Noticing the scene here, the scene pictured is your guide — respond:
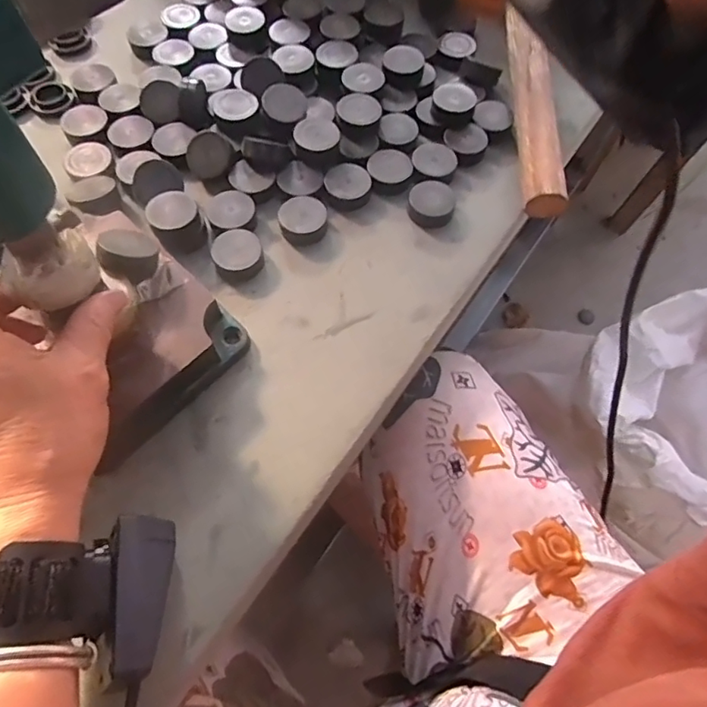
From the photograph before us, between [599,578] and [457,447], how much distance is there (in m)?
0.118

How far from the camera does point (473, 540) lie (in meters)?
0.346

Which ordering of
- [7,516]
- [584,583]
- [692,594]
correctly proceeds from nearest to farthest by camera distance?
[7,516]
[692,594]
[584,583]

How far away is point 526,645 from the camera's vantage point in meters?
0.332

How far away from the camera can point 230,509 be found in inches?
11.42

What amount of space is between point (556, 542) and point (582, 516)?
0.032 meters

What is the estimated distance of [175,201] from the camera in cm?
35.2

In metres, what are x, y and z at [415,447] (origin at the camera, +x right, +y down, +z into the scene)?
(0.042, 0.064, 0.362)

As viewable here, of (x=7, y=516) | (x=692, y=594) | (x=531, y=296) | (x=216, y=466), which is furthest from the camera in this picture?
(x=531, y=296)

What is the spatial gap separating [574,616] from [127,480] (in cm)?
27.9

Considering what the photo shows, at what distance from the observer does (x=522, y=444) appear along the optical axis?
362 millimetres

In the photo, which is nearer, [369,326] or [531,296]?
[369,326]

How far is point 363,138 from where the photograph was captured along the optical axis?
15.90 inches

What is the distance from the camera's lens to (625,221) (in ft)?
4.234

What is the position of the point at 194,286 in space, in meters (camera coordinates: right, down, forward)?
(-0.094, -0.040, 0.318)

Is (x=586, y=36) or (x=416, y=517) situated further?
(x=416, y=517)

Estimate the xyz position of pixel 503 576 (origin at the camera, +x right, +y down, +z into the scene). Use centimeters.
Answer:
(9.5, 14.1, 33.8)

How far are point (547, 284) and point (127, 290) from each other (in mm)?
1059

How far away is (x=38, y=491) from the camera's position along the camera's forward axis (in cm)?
21.4

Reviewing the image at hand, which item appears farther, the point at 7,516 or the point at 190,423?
the point at 190,423

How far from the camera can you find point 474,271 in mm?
369

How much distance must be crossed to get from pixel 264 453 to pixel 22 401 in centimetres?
12.7

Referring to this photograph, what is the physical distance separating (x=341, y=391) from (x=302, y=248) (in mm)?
109
